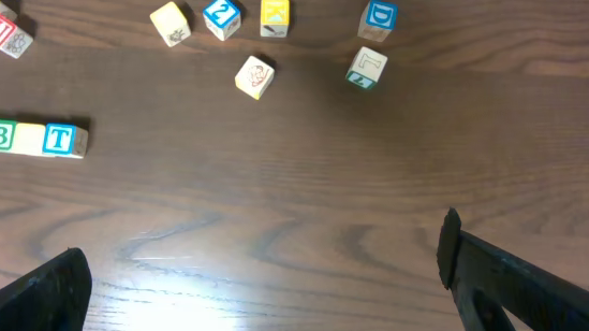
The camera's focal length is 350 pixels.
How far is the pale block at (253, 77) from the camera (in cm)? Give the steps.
Physical size ≈ 3.7 cm
Opposite edges: (244, 92), (264, 62)
Size in pixels = √((264 − 244)² + (92 − 62)²) = 36 px
Distance from the camera = focal length × physical size / size in pixels = 350 × 3.7 / 36 = 36.0 cm
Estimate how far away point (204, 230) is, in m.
0.365
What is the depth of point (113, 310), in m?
0.352
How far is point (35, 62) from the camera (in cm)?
39.1
